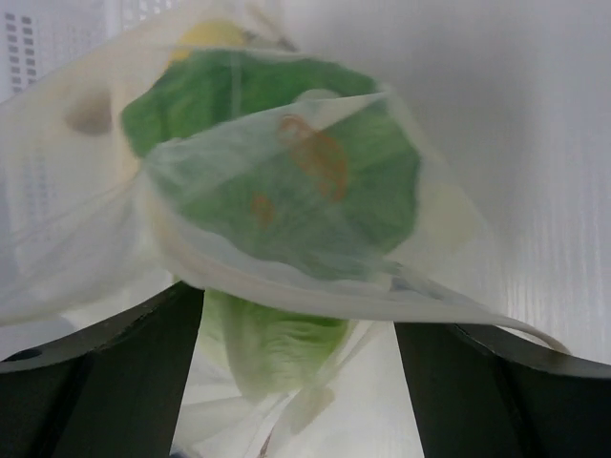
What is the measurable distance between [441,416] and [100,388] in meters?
0.08

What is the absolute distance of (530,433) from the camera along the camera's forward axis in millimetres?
60

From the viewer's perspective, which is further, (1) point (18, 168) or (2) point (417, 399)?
(1) point (18, 168)

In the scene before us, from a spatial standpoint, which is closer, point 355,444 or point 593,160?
point 593,160

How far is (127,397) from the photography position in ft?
0.28

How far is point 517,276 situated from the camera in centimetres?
20.8

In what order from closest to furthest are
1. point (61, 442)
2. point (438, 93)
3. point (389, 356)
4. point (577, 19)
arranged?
1. point (61, 442)
2. point (577, 19)
3. point (438, 93)
4. point (389, 356)

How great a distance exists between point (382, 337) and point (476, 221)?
0.10 meters

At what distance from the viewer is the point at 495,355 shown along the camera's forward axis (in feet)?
0.25

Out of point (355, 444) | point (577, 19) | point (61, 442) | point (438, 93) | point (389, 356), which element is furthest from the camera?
point (355, 444)

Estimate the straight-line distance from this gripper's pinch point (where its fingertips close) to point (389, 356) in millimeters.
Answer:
149

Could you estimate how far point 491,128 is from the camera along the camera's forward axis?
20.7 cm

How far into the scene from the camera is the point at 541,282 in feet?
0.66

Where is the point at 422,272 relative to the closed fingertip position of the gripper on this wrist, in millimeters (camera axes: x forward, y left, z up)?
(75, -74, -4)

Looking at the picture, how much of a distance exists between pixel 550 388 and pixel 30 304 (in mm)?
513

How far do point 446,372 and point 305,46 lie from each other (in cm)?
25.3

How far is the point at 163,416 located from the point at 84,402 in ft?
0.14

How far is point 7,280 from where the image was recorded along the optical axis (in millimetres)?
444

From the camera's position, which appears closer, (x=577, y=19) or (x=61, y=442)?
(x=61, y=442)

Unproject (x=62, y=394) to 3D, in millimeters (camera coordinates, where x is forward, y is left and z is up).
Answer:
(63, 42, -28)

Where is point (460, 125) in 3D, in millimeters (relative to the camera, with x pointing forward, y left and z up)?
(216, -90, 62)

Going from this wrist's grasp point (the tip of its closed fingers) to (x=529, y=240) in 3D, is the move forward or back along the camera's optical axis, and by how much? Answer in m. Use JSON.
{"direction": "forward", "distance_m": 0.053}

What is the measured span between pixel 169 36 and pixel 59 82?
0.555ft

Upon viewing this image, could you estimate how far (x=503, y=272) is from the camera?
21.2cm

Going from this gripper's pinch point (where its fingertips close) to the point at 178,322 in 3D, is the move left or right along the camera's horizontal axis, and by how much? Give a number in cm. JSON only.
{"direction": "left", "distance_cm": 3.7}

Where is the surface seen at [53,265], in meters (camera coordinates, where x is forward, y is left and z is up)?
(0.426, 0.289, -0.039)

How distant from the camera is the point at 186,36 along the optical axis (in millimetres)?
343
